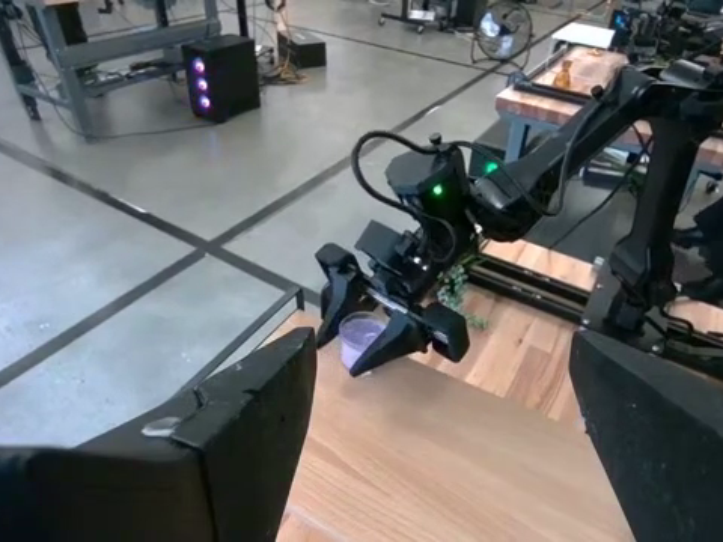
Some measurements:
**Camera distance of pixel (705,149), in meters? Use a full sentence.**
In camera coordinates, pixel (705,149) has a depth of 1.419 m.

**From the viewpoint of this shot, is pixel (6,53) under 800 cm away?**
yes

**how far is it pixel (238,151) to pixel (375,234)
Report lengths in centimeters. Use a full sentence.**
A straight line from pixel (238,151) to pixel (375,234) would be 294.2 cm long.

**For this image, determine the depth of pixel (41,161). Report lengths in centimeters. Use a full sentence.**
In camera coordinates, pixel (41,161) has a depth of 303.9 cm.

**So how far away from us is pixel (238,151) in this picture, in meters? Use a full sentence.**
Looking through the camera, pixel (238,151) is about 3.223 m away.

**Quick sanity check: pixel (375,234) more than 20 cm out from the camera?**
yes

